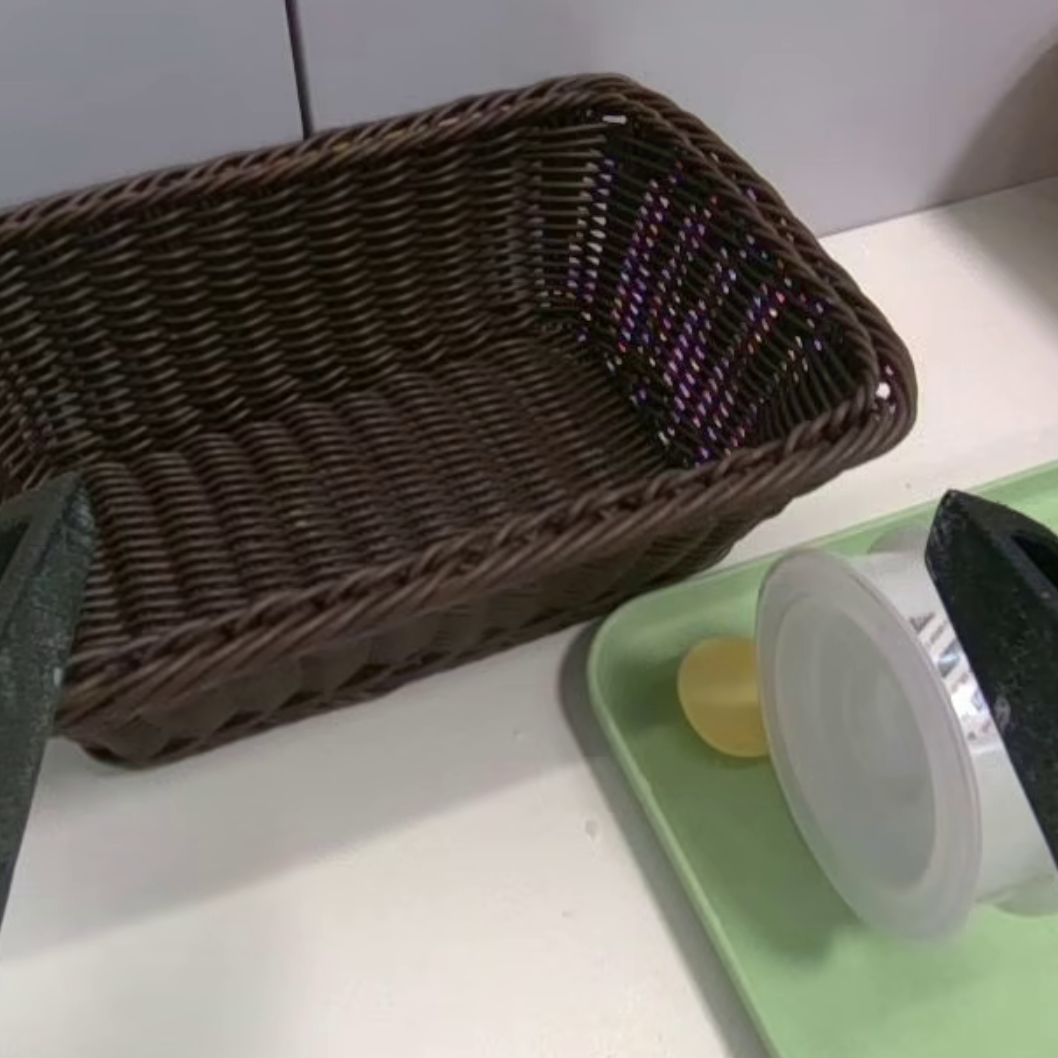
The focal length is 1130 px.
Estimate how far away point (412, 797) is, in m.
0.35
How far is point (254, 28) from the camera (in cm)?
36.7
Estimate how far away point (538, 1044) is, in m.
0.31
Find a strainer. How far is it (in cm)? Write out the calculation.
Position in the image: (860, 755)
Edges: (810, 551), (957, 928)
Size in pixels = √((957 − 810)² + (928 − 551)²) = 405 px
Physical size ≈ 9.7 cm
Depth = focal length × physical size ÷ size in pixels = 1130 × 9.7 ÷ 405 = 27.1 cm
